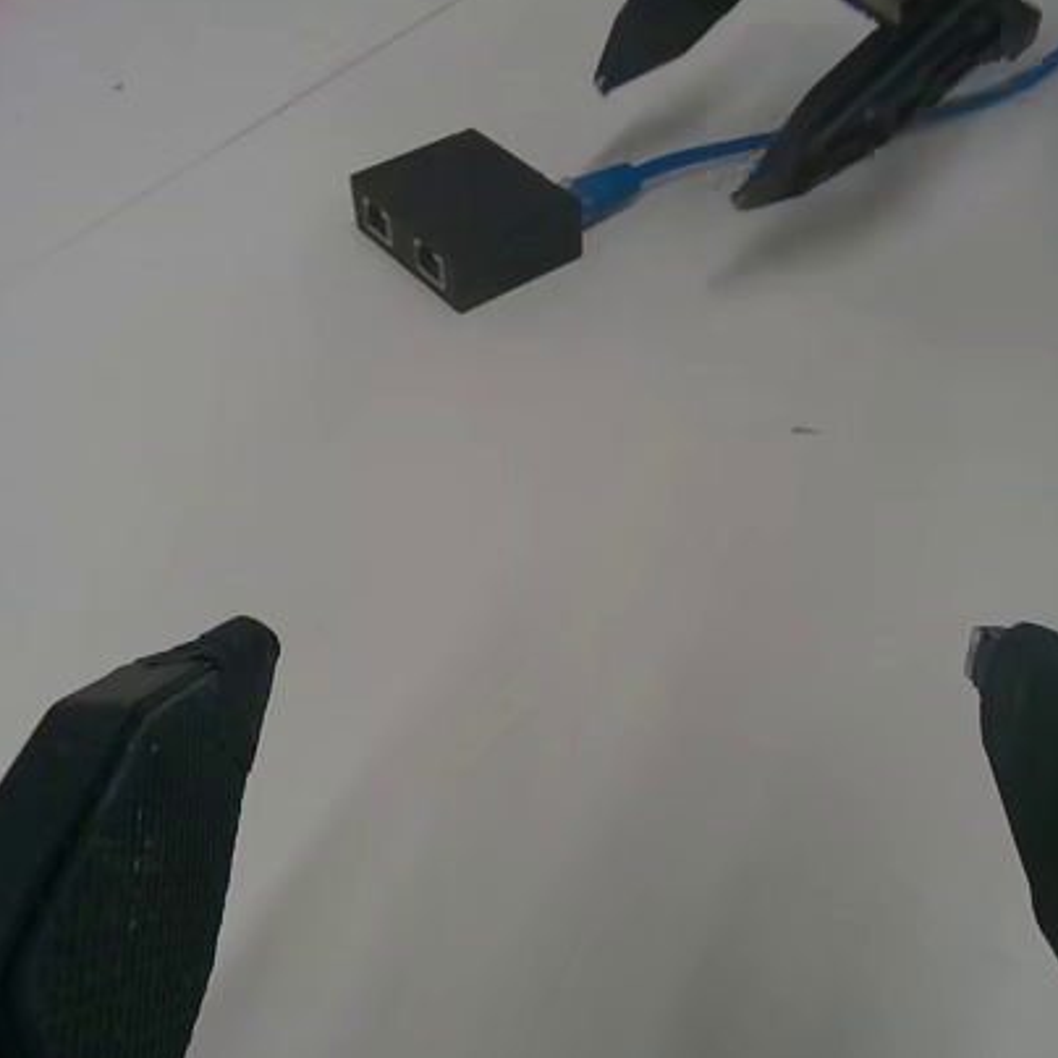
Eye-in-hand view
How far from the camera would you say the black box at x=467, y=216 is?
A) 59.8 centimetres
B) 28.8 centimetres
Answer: B
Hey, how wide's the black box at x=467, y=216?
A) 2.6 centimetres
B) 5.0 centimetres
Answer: B
